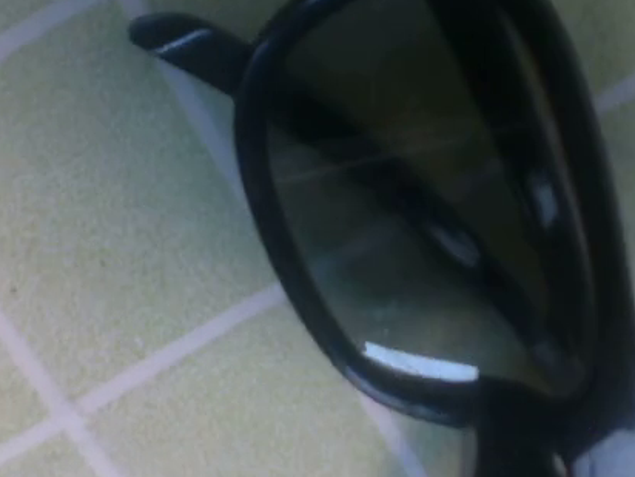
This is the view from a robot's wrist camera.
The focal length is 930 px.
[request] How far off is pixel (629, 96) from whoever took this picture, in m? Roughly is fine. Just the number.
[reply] 0.14
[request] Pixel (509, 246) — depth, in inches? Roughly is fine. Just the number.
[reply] 5
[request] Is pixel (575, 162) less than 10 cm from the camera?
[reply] Nope
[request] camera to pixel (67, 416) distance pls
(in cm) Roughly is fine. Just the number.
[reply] 14
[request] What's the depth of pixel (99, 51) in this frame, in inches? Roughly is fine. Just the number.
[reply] 5
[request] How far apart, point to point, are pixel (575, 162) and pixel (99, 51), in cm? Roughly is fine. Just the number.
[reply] 7
